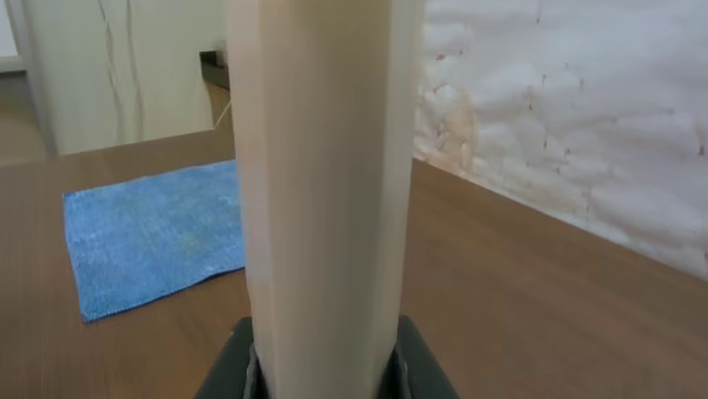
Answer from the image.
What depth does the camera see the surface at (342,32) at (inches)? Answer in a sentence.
From where the picture was taken, the surface at (342,32) is about 2.1 in away.
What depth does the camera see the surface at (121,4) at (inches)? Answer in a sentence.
From where the picture was taken, the surface at (121,4) is about 53.2 in away.
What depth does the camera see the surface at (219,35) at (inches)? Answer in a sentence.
From where the picture was taken, the surface at (219,35) is about 64.2 in away.
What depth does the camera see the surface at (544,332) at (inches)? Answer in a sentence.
From where the picture was taken, the surface at (544,332) is about 14.8 in away.
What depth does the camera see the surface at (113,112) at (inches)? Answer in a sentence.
From where the picture was taken, the surface at (113,112) is about 56.2 in away.
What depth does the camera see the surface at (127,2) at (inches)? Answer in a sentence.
From where the picture was taken, the surface at (127,2) is about 53.5 in away.
